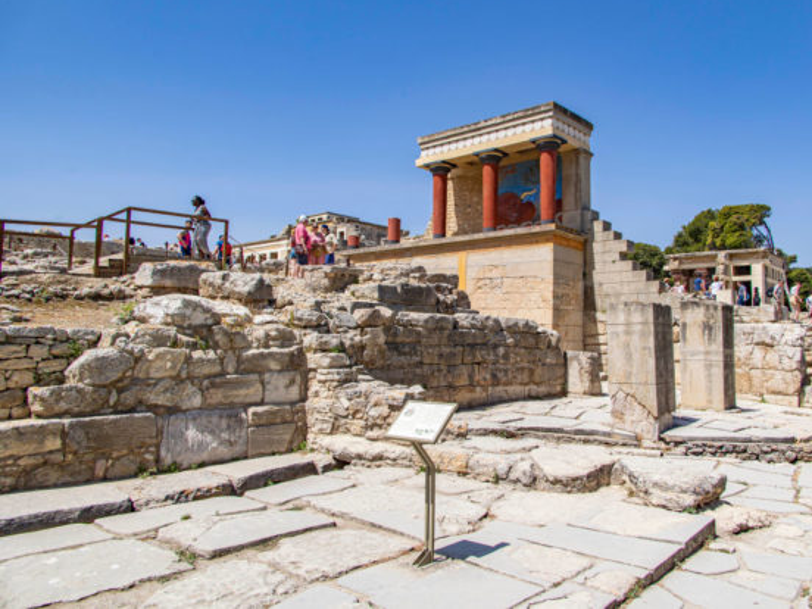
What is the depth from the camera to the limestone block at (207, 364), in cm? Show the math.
Edges: (187, 367), (222, 367)
Real size across the view ~ 33.1 cm
Apparent size = 222 - 187 = 35 px
Focal length ~ 580 px
Depth = focal length * real size / apparent size = 580 * 33.1 / 35 = 548.5 cm
